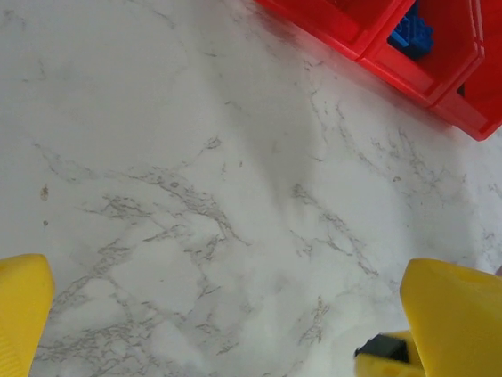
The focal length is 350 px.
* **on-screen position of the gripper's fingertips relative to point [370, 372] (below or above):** Above.
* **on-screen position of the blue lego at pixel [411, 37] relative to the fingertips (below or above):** Above.
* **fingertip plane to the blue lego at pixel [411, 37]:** 321 millimetres.
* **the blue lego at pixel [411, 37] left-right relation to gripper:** Right.
